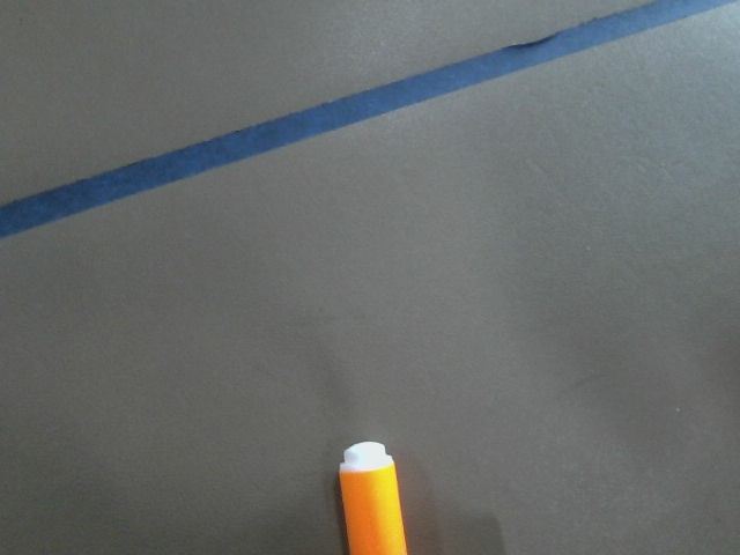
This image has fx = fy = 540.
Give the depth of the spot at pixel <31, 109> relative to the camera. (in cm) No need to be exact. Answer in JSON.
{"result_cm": 17}
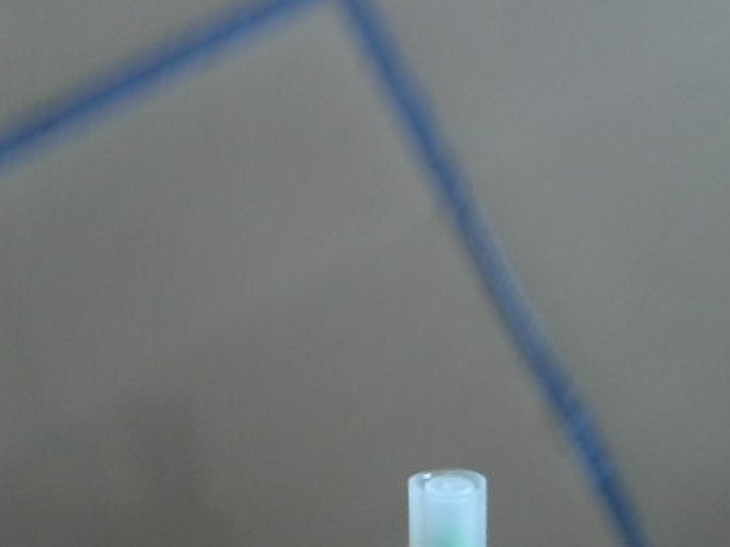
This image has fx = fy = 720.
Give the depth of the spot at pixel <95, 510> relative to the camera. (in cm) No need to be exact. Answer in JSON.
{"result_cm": 22}
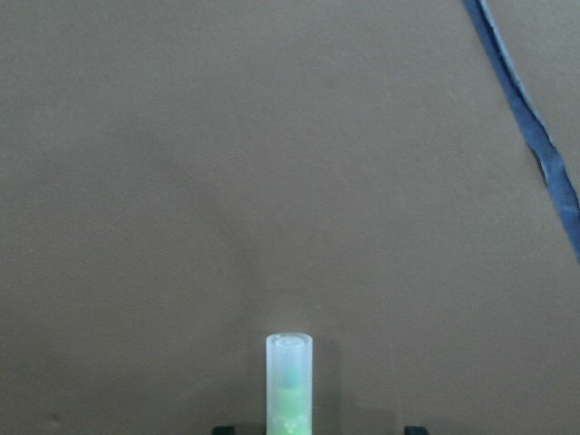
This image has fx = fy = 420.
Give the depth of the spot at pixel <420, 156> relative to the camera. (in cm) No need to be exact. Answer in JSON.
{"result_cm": 15}
